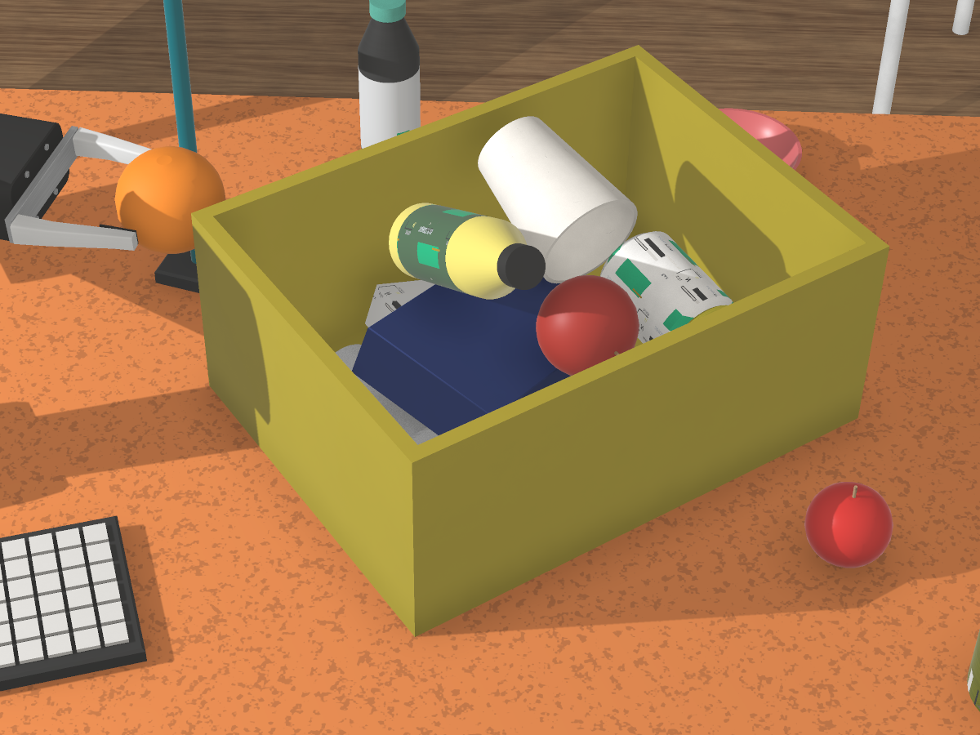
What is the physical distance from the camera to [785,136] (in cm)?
182.7

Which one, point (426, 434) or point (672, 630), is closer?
point (672, 630)

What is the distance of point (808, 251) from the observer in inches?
61.32

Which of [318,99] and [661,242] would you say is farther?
[318,99]

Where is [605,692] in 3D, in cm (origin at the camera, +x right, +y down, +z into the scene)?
(7.8, 21.8, 140.6)

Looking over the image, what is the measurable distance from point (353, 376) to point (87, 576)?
24.7cm

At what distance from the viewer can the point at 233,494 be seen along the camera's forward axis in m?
1.536

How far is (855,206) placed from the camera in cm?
179.7

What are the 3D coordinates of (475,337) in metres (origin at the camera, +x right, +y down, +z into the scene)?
(-0.010, -0.021, 1.491)

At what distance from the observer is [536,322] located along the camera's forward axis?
1.476 meters

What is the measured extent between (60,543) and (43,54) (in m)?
2.229

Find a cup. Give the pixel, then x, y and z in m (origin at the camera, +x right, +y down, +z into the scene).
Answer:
(555,198), at (0.048, -0.123, 1.525)

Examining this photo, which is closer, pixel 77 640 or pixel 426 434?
pixel 77 640

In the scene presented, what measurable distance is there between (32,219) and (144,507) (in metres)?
0.225

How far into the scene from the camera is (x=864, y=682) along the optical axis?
1416 millimetres

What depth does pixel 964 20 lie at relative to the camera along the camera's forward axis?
3618mm

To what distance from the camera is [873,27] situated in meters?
3.651

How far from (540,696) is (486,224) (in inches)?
12.63
